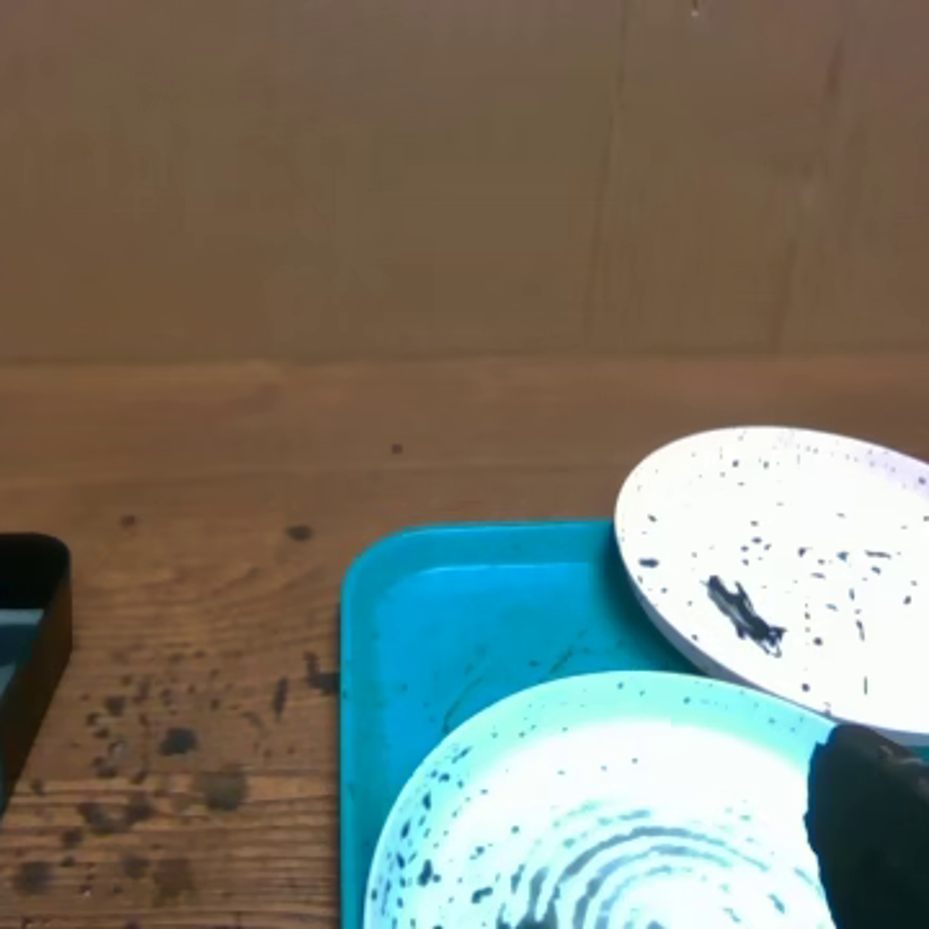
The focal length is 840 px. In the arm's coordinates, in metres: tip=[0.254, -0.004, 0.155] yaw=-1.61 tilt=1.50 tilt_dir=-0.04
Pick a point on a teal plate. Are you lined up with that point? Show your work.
Teal plate: pixel (610, 814)
Going straight down, the gripper lands: below the picture
Error right in the picture ≈ 0.070 m
Error up in the picture ≈ 0.115 m
Picture right, in the arm's axes = (cos(yaw), sin(yaw)) = (cos(-1.61), sin(-1.61)) = (-0.039, -0.999)
Picture up, in the arm's axes = (-sin(yaw), cos(yaw)) = (0.999, -0.039)
Move = error right × picture right + error up × picture up = 0.070 × (-0.039, -0.999) + 0.115 × (0.999, -0.039) = (0.112, -0.074) m
New position = tip + move = (0.254, -0.004) + (0.112, -0.074) = (0.366, -0.078) m
Length of the move = √(0.112² + (-0.074)²) = 0.134 m
Lined up (within 0.02 m)? 0.134 ≥ 0.02, so no
